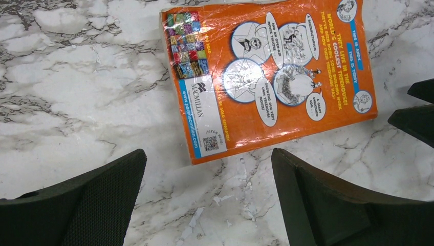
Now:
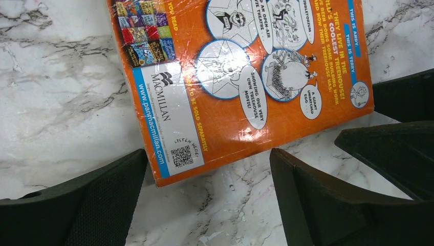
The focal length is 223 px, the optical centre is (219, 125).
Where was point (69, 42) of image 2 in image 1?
[130, 44]
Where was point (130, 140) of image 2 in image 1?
[166, 115]
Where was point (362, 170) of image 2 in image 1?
[365, 161]
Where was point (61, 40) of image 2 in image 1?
[126, 43]
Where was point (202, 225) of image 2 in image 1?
[216, 188]
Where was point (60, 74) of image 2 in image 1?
[123, 65]
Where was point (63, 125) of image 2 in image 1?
[122, 100]
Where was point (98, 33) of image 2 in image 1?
[149, 38]
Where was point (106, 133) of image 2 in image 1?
[150, 108]
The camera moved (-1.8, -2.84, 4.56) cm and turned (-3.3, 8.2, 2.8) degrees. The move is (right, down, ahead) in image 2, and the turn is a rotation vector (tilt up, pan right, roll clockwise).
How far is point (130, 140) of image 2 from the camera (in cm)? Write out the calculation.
Same point in image 1: (166, 115)
Lens distortion: small
Without the rotation = (166, 115) rotated by (3.3, -8.2, -2.8) degrees = (130, 105)
Disparity in y = 105 − 140 = -35 px
Pixels from centre = 105 − 125 = -20 px
Depth = (focal length × move down − pixels from centre × move ahead) / disparity = (223 × (-2.84) − (-20) × 4.56) / (-35) = (-633.32 − (-91.2)) / (-35) = -542.12 / (-35) = 15.5 cm
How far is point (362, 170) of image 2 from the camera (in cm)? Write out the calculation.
Same point in image 1: (365, 161)
Lens distortion: small
Without the rotation = (365, 161) rotated by (3.3, -8.2, -2.8) degrees = (323, 140)
Disparity in x = 323 − 362 = -39 px
Pixels from centre = 323 − 219 = 104 px
Depth = (focal length × move right − pixels from centre × move ahead) / disparity = (223 × (-1.8) − 104 × 4.56) / (-39) = (-401.4 − 474.24) / (-39) = -875.64 / (-39) = 22.5 cm
